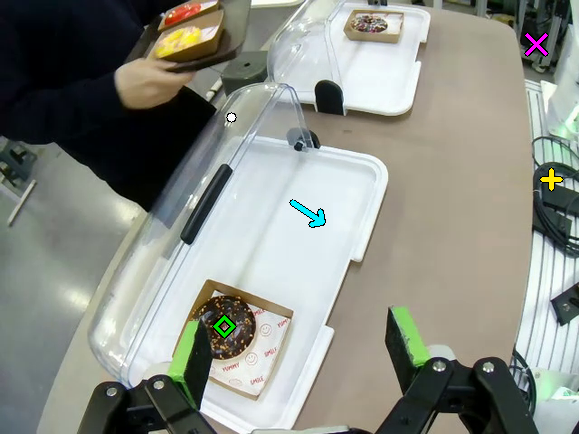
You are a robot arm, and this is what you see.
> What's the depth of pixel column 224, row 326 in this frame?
42.6 centimetres
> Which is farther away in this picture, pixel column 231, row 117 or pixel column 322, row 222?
pixel column 322, row 222
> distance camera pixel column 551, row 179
58.7 centimetres
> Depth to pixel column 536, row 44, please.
156.3 centimetres
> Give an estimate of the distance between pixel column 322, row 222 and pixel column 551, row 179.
57.7 centimetres
